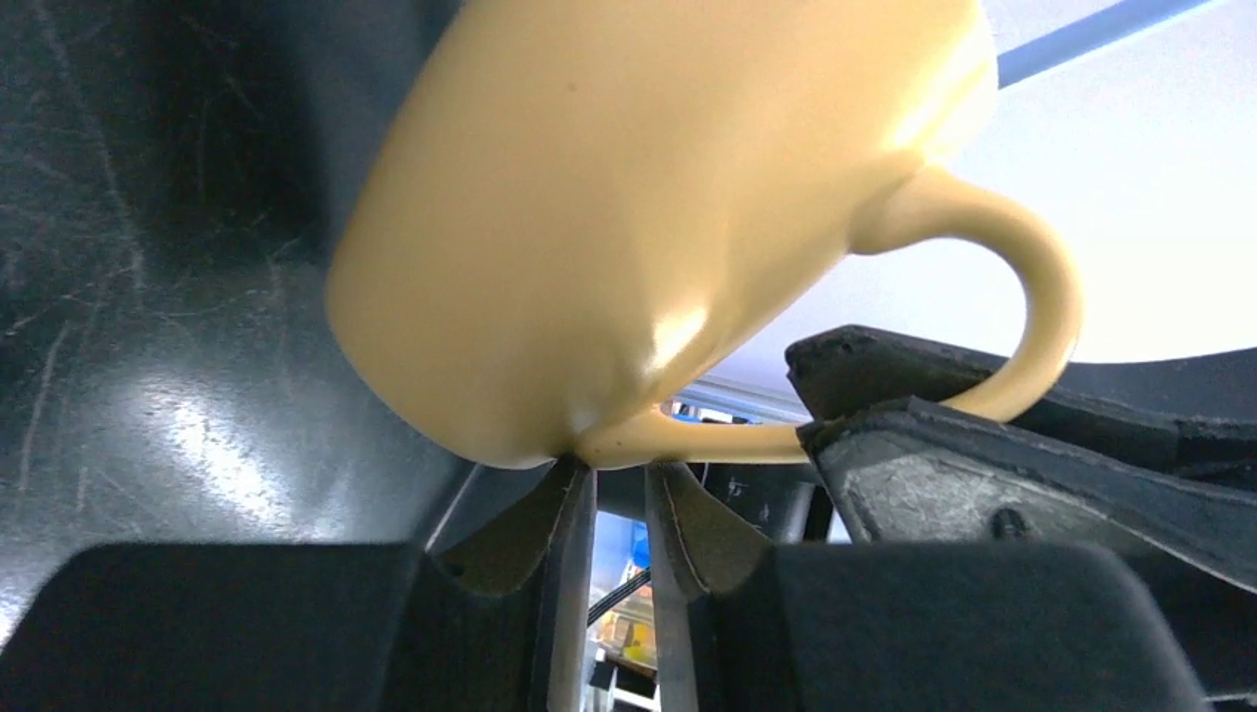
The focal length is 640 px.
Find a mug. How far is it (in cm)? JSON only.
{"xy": [652, 152], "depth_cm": 9.3}
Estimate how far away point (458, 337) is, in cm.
10.7
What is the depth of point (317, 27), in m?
0.120
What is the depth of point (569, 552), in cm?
9.7
